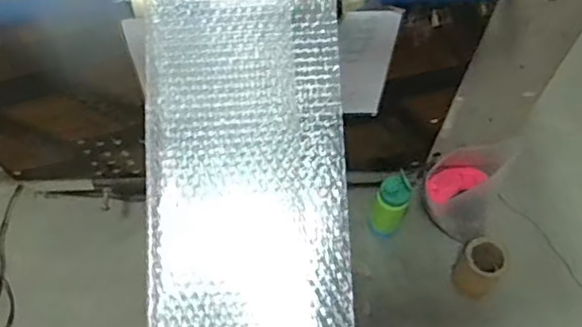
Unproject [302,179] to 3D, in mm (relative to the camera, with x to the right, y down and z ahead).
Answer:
(12, 18, 639)

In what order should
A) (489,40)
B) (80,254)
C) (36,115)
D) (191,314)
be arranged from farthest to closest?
1. (80,254)
2. (36,115)
3. (489,40)
4. (191,314)

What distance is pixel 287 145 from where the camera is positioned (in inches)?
25.47

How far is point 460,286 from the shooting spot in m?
1.35

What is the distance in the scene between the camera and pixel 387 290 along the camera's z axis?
4.415 feet

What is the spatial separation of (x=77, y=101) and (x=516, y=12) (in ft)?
2.61

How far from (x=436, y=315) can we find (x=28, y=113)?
0.97 m

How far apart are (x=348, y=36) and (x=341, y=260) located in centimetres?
41.4

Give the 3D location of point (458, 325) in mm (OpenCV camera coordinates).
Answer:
(381, 369, 1322)

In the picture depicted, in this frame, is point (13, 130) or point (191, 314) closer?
point (191, 314)

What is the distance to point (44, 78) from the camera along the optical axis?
1.03 meters

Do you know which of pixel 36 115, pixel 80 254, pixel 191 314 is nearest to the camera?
pixel 191 314

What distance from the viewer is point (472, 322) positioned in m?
1.32

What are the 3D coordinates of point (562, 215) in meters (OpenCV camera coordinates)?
(0.651, 0.125, 1.392)

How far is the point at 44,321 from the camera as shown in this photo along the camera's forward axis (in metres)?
1.31

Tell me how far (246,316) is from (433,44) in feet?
1.80

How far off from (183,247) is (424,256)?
873 millimetres

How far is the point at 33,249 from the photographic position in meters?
1.36

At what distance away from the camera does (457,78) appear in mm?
1016

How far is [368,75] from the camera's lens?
38.60 inches

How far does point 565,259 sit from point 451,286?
297 mm

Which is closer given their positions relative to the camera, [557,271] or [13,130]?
[13,130]

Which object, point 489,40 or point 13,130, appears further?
point 13,130
